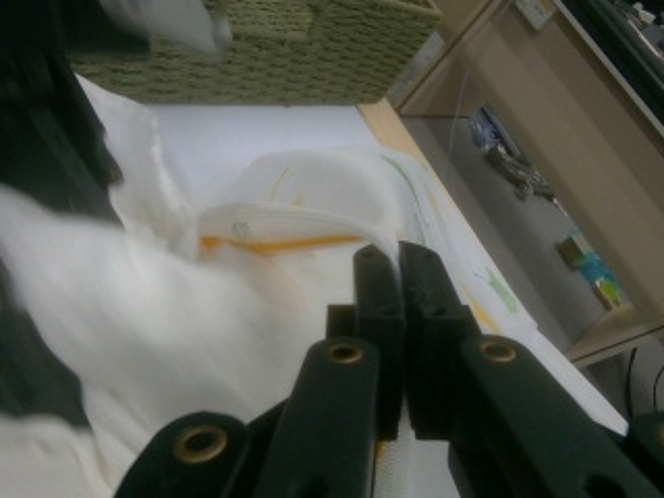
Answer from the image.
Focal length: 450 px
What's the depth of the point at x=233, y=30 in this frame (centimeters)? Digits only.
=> 32.6
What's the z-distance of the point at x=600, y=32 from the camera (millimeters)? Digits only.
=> 1158
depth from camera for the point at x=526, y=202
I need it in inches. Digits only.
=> 92.3
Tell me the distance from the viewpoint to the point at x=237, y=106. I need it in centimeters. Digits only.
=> 39.0
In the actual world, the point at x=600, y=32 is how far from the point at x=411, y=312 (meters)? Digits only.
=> 1.409
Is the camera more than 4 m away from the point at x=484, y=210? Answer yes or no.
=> no
